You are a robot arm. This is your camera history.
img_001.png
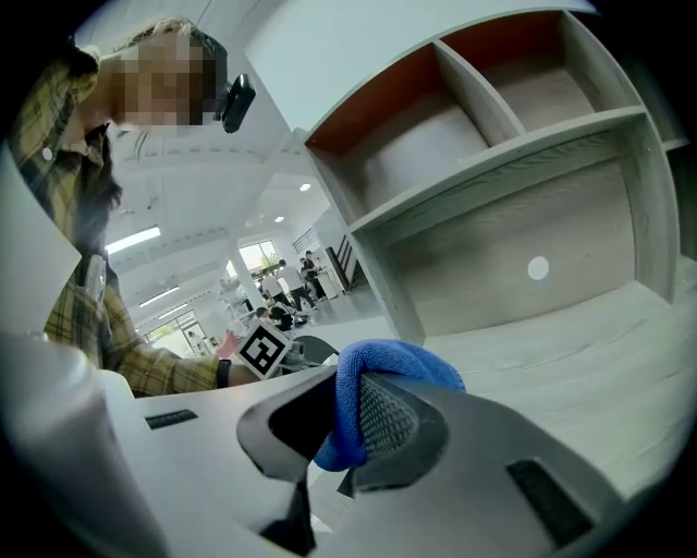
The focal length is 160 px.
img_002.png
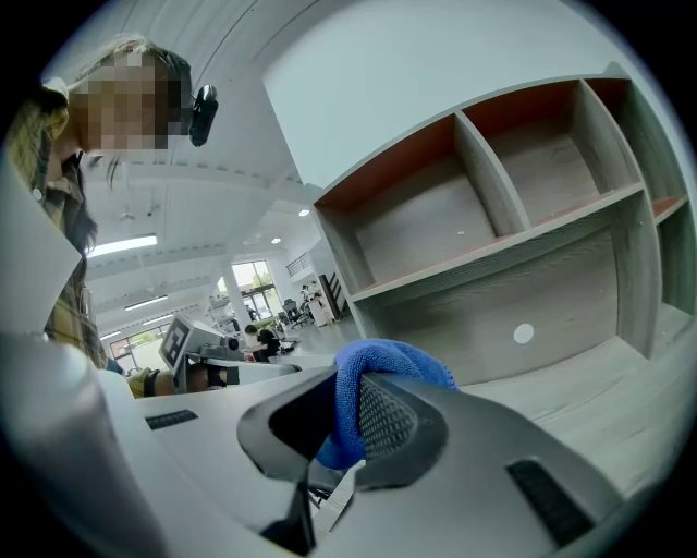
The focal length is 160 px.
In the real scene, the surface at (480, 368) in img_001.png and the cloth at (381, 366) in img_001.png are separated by 30 centimetres, point to point.
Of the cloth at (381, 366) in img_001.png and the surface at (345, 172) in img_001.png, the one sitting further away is the surface at (345, 172) in img_001.png.
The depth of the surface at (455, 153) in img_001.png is 24 centimetres.
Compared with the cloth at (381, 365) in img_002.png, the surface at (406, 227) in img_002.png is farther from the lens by 26 centimetres.
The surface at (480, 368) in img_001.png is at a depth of 24 centimetres.
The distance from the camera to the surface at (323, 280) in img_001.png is 446 centimetres.
